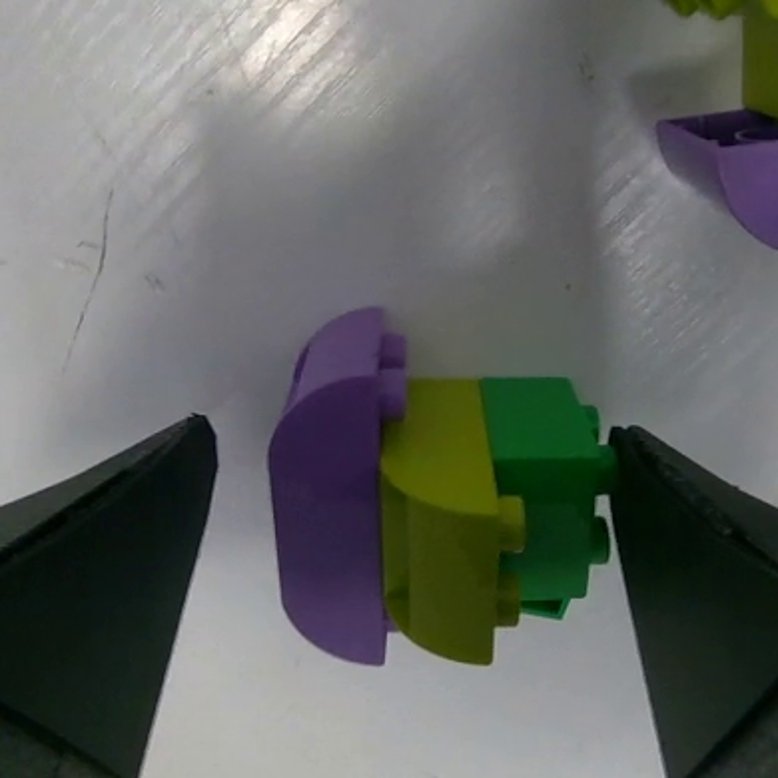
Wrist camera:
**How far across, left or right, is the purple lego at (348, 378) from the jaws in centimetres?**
left by 0.9 cm

